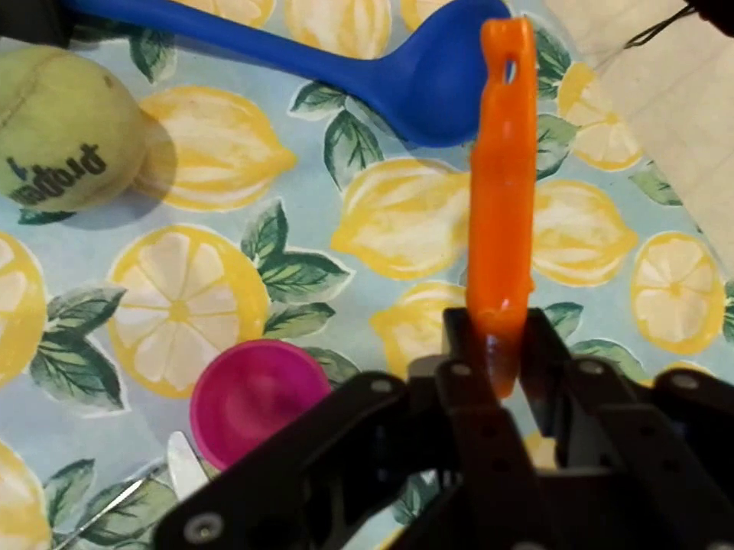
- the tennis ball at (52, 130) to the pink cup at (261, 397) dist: 13.4 centimeters
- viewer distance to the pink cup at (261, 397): 25.2 centimeters
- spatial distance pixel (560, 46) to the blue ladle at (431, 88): 11.3 centimeters
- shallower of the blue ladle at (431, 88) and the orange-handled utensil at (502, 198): the orange-handled utensil
